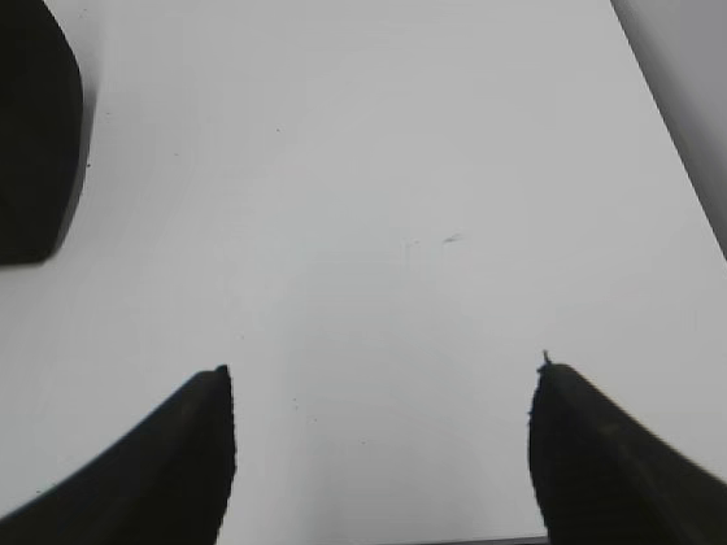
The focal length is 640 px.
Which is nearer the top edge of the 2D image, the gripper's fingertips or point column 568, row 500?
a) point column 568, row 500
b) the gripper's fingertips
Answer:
b
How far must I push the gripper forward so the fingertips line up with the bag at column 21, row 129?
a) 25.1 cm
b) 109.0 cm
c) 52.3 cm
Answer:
a
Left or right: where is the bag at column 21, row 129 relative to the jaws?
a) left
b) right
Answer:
a
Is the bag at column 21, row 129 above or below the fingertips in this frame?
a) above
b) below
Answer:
a
